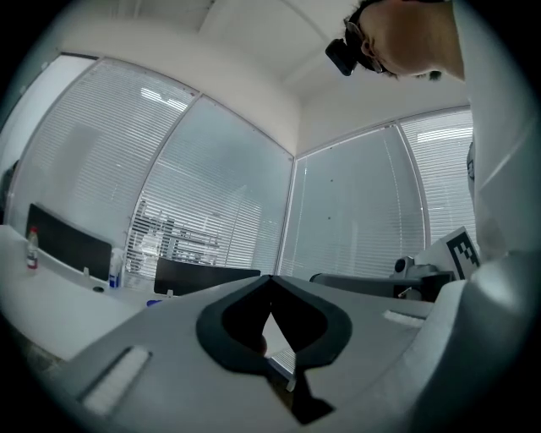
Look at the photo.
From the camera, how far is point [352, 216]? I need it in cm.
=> 86 cm
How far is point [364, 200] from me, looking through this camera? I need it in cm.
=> 81 cm
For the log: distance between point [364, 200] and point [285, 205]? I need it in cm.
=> 76 cm
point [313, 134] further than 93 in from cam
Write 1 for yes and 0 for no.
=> 0
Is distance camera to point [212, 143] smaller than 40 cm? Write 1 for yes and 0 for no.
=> 0
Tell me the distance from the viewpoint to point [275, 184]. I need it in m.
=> 1.28 m
